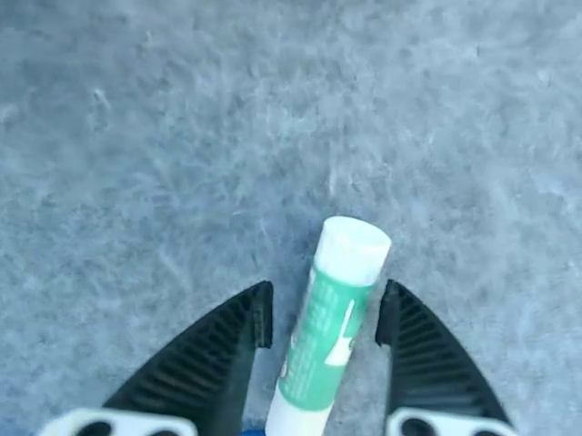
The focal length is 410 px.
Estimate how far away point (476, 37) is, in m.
0.108
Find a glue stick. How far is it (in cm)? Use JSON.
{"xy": [352, 250], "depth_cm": 11.0}
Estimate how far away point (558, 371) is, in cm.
14.3
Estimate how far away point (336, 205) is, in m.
0.125
